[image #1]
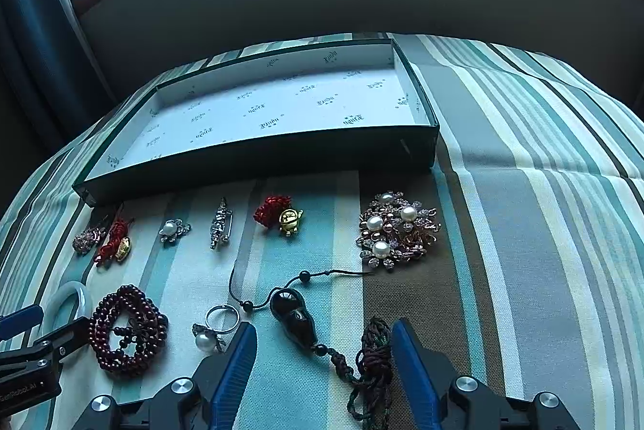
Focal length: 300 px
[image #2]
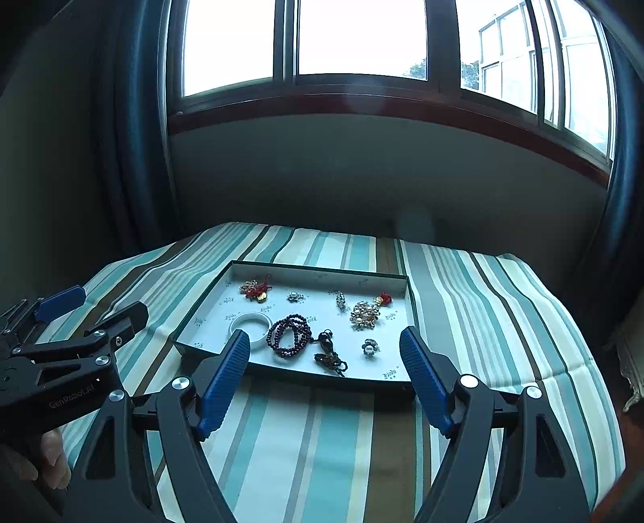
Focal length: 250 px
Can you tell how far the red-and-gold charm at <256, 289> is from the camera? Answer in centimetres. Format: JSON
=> {"answer_cm": 42.4}
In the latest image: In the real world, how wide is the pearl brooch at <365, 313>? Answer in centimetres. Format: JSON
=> {"answer_cm": 4.0}
